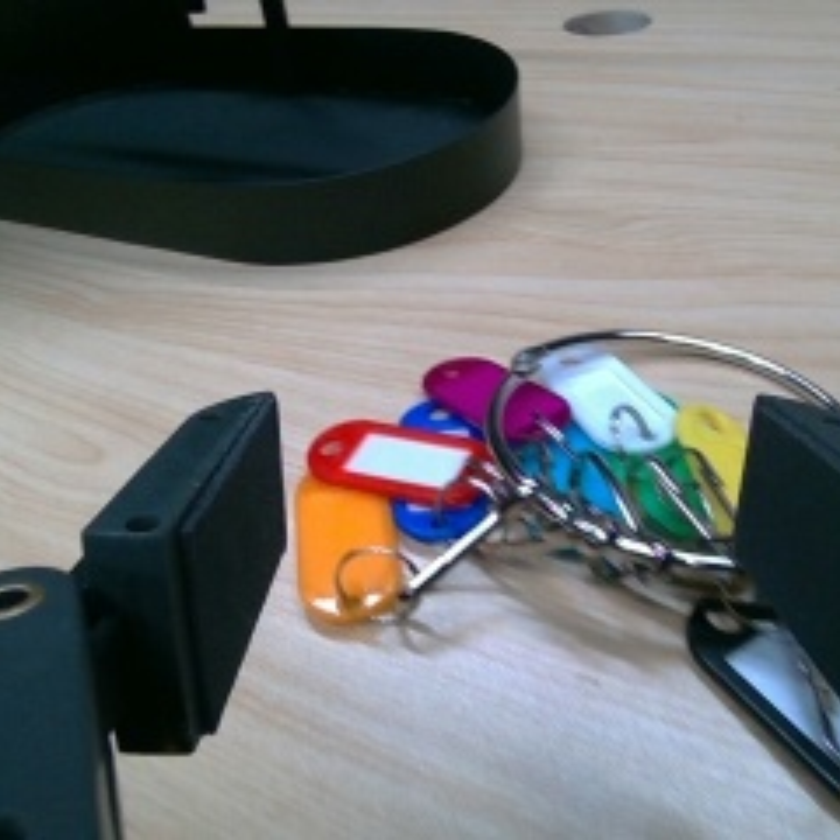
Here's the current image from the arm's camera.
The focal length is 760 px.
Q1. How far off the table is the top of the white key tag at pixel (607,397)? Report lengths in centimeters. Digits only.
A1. 1.9

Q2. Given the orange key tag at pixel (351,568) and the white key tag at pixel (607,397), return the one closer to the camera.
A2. orange key tag

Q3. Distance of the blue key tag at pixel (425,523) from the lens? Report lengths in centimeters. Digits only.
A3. 16.6

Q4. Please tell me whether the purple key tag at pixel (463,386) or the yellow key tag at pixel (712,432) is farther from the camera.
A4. purple key tag

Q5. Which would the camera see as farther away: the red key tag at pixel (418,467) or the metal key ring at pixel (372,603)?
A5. red key tag

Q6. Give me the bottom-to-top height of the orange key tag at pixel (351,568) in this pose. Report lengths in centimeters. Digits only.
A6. 1.7

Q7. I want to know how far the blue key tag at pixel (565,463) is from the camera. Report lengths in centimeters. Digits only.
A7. 16.5

